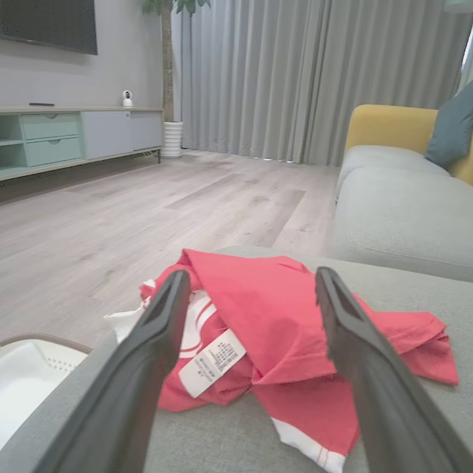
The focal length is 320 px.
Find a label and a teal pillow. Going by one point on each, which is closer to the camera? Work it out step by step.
Label: pixel (220, 355), depth ≈ 25.7 cm
Teal pillow: pixel (448, 148), depth ≈ 173.3 cm
Compare the depths: 25.7 < 173.3
Closer: label
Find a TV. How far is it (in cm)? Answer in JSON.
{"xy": [54, 23], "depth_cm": 208.9}
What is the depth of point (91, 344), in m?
0.860
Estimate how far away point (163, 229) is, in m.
1.593
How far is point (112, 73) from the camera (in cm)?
282.3
